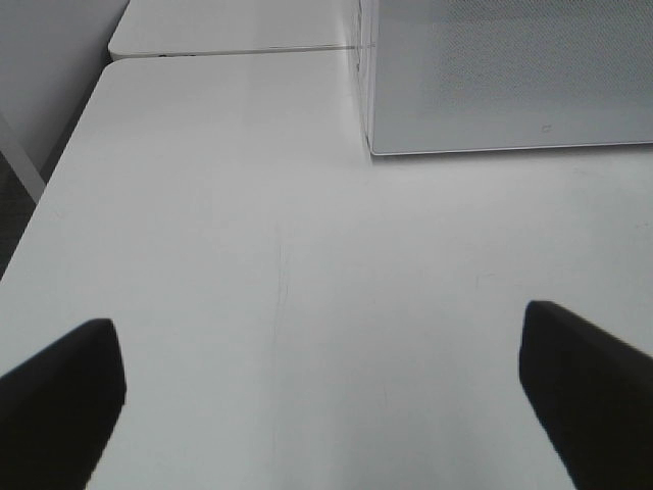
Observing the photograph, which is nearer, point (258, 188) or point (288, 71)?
point (258, 188)

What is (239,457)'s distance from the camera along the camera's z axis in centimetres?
34.9

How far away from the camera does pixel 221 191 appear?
0.527m

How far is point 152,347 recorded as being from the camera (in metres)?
0.409

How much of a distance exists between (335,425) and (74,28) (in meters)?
0.613

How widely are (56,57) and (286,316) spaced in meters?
0.471

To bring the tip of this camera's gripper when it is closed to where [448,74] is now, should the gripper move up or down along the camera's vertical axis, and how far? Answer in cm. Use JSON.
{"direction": "up", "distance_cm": 16.6}

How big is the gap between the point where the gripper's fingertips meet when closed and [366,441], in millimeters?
262

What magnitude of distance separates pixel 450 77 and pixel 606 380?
40.6 centimetres

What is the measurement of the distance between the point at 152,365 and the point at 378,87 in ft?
1.014

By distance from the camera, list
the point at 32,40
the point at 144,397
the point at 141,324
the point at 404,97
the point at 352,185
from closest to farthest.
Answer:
the point at 144,397 < the point at 141,324 < the point at 404,97 < the point at 352,185 < the point at 32,40

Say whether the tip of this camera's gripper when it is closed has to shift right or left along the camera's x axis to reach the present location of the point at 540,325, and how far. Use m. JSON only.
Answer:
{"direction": "right", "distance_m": 0.048}

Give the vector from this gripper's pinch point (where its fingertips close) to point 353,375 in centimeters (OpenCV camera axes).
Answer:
(2.2, 8.4, 26.4)

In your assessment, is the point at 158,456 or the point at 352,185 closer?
the point at 158,456

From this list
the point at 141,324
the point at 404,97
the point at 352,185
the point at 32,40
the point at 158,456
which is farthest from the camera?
the point at 32,40

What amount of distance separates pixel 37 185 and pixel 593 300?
24.17 inches

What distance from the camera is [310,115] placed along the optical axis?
604mm

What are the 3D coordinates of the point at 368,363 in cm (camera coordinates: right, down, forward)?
(3.4, 10.9, 39.0)

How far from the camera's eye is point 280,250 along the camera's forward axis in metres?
0.469

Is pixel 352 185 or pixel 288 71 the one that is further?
pixel 288 71

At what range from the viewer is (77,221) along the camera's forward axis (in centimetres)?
50.9

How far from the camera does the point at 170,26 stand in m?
0.769

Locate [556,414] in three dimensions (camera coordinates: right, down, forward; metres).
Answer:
(0.049, 0.041, 0.108)

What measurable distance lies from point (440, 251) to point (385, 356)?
117 mm

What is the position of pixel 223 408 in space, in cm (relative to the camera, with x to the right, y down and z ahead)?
(-7.4, 13.7, 37.3)

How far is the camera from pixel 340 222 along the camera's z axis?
489 millimetres

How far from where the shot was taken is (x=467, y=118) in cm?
49.5
